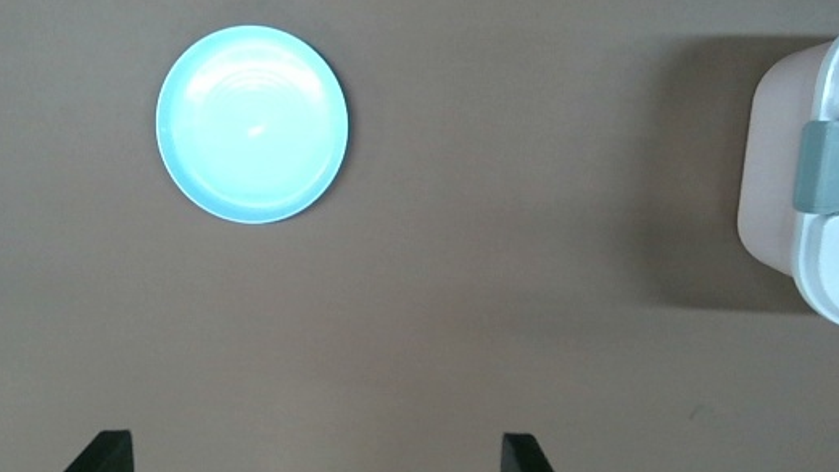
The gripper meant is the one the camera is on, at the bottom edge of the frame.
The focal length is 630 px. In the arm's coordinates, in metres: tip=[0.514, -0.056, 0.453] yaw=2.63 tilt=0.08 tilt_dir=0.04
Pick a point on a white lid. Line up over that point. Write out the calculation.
White lid: at (828, 264)
Going straight down, the gripper lands at: (378, 234)
Offset right in the image ≈ 0.328 m
Offset up in the image ≈ -0.005 m
Image right, in the arm's axes = (cos(yaw), sin(yaw)) = (cos(2.63), sin(2.63)) = (-0.872, 0.490)
Image up, in the arm's axes = (-sin(yaw), cos(yaw)) = (-0.490, -0.872)
Move = offset right × image right + offset up × image up = 0.328 × (-0.872, 0.490) + (-0.005) × (-0.490, -0.872) = (-0.284, 0.165) m
Target = tip + move = (0.514, -0.056) + (-0.284, 0.165) = (0.230, 0.109) m
Distance to move = √((-0.284)² + 0.165²) = 0.328 m
Lined up before moving (within 0.02 m)? 0.328 ≥ 0.02, so no
